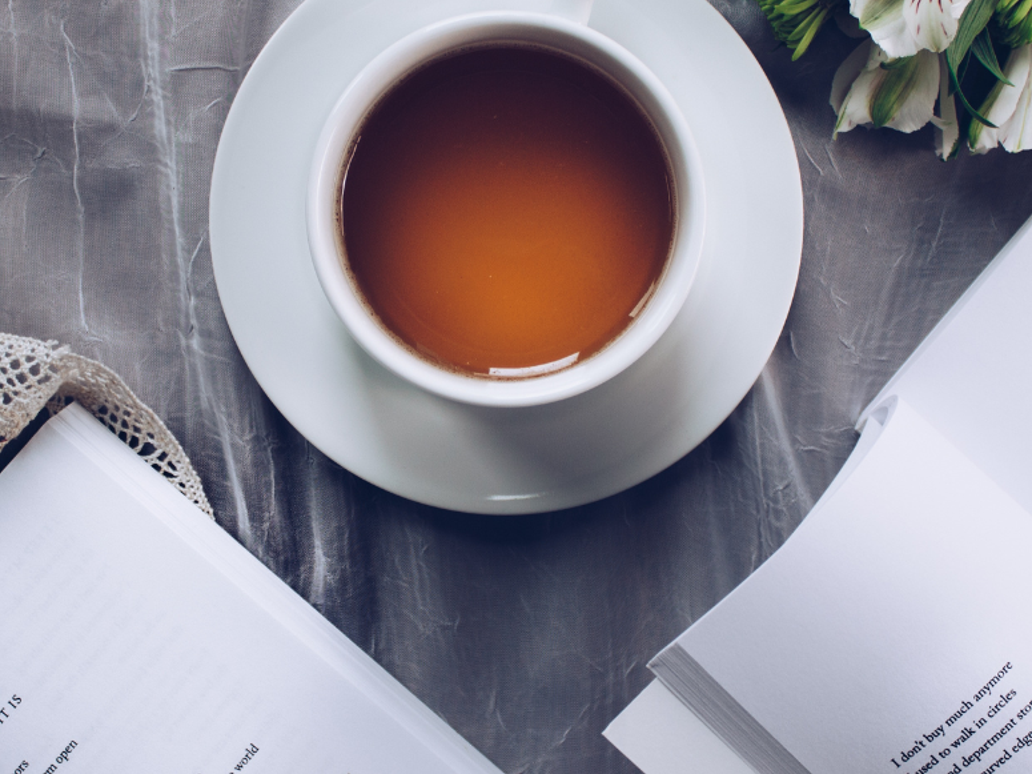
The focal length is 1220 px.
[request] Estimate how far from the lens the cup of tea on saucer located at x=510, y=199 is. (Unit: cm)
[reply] 32
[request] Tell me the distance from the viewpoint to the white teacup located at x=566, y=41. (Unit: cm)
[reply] 28
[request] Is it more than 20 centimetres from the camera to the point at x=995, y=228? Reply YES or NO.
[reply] YES
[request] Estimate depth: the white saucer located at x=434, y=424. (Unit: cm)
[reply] 32
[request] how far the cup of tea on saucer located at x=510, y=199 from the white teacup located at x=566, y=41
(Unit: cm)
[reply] 5
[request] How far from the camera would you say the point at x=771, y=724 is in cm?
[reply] 32
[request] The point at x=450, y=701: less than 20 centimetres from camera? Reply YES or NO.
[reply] NO
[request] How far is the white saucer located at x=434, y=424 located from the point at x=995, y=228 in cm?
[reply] 16
